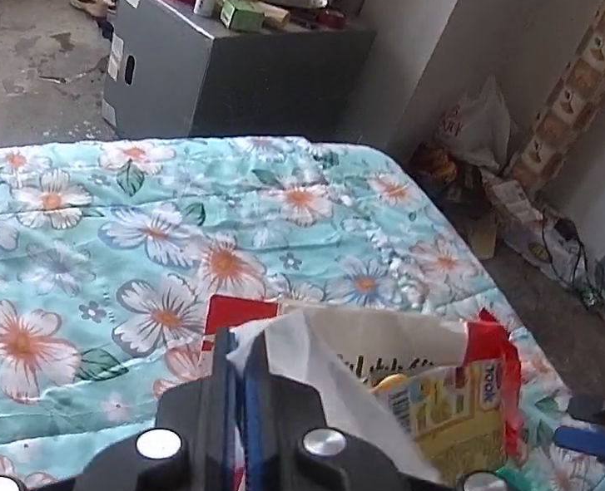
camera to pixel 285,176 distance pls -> 48.0 centimeters
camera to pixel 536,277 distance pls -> 144.2 centimeters
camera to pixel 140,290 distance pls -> 32.8 centimeters
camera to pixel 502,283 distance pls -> 135.5 centimeters
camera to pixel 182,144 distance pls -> 46.9 centimeters
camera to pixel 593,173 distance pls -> 157.3 centimeters
